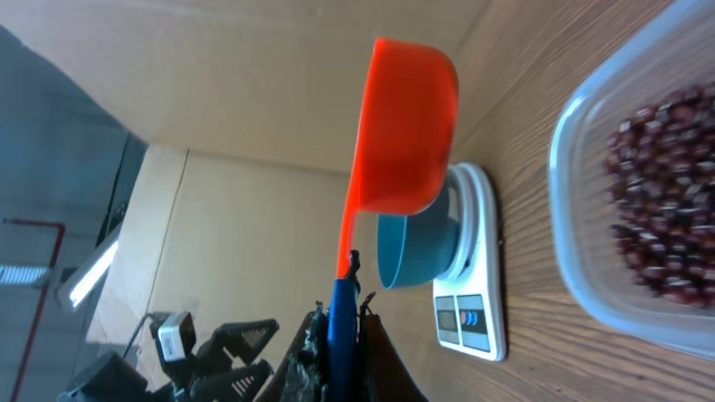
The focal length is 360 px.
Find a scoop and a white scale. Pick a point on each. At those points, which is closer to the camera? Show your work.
Scoop: pixel (408, 115), depth ≈ 10.9 cm
White scale: pixel (465, 290), depth ≈ 40.1 cm
Compare the depths: 10.9 < 40.1
Closer: scoop
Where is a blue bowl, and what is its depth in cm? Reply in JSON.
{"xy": [418, 236], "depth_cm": 36.8}
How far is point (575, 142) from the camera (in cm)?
18.2
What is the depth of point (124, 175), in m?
3.060
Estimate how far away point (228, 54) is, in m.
0.638
